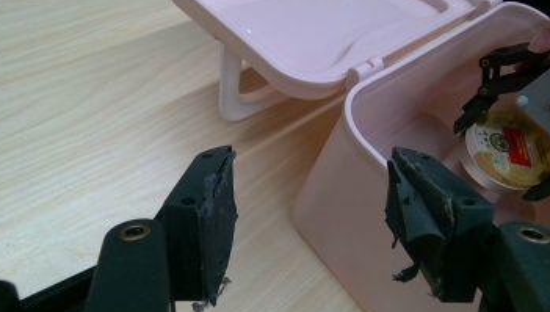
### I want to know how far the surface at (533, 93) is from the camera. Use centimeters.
That's 18.5 centimeters.

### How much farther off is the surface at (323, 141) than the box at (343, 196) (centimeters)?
Looks like 12.0 centimeters.

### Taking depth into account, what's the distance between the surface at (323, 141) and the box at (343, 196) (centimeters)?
roughly 12.5 centimeters

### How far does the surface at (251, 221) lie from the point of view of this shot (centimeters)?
Looks like 25.2 centimeters.

